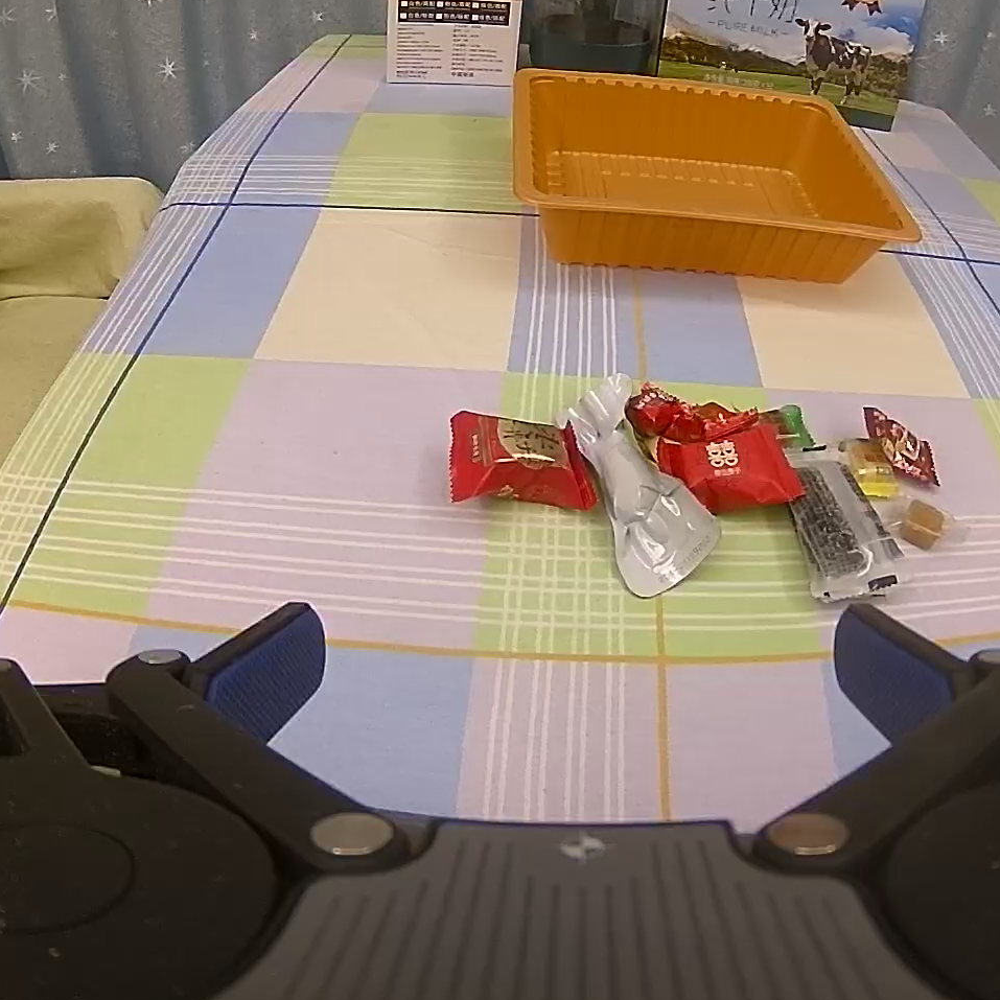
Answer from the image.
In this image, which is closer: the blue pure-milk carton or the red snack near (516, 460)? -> It's the red snack.
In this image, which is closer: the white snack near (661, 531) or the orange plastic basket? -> It's the white snack.
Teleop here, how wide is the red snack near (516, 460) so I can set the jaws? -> Around 35 millimetres, I'd say.
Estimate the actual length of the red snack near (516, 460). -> I'd put the red snack near (516, 460) at 63 millimetres.
